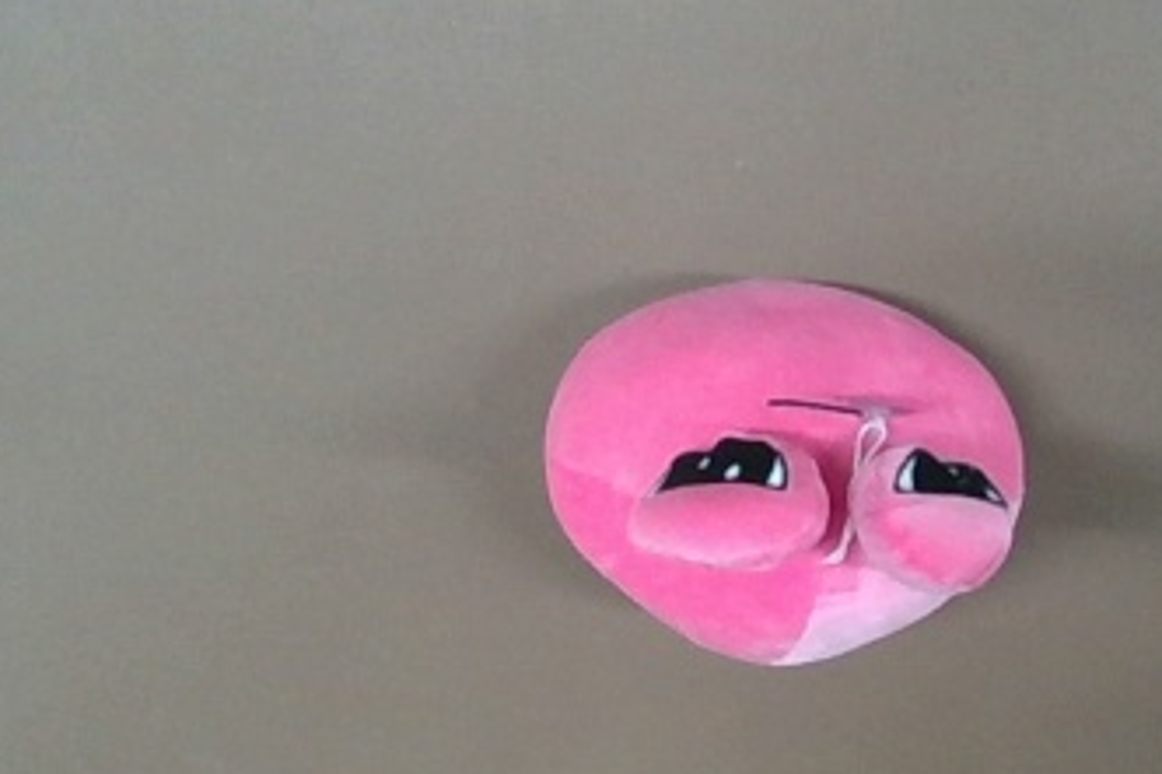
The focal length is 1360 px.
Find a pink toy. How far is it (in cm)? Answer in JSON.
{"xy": [785, 464], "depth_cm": 43.3}
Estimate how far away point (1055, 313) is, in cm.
56.9
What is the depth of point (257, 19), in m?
0.562
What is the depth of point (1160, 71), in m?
0.538
